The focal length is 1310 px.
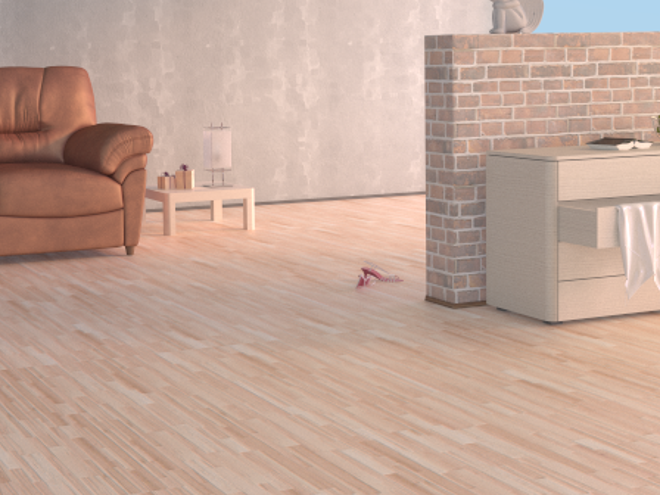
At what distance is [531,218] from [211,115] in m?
4.02

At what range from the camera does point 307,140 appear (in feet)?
29.1

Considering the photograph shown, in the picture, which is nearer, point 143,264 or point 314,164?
point 143,264

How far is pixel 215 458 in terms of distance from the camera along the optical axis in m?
3.25

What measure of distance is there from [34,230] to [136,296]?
3.62 ft

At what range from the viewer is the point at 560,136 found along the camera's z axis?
17.4ft

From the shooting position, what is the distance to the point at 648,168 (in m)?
4.93

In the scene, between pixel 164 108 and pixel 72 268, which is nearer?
pixel 72 268

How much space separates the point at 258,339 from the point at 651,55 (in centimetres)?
210

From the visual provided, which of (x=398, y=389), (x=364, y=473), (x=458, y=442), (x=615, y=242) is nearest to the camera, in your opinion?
(x=364, y=473)

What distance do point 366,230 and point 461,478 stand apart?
4.36 m

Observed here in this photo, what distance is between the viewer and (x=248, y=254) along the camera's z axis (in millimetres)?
6577

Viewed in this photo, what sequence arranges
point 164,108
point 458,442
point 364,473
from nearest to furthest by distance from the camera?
point 364,473 < point 458,442 < point 164,108

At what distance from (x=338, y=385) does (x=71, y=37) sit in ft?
15.3

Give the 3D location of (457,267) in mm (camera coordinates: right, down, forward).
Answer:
(487, 73, 5140)

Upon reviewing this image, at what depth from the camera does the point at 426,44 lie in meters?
5.17

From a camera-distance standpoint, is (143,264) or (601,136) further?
(143,264)

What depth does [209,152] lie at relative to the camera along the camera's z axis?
24.7 feet

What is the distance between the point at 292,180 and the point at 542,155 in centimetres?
418

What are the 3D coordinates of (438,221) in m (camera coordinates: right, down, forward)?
(0.42, -0.10, 5.20)

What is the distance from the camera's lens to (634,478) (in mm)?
3142

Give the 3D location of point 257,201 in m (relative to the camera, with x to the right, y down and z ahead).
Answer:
(-0.49, -0.31, 8.74)

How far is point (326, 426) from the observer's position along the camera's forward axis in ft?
11.6
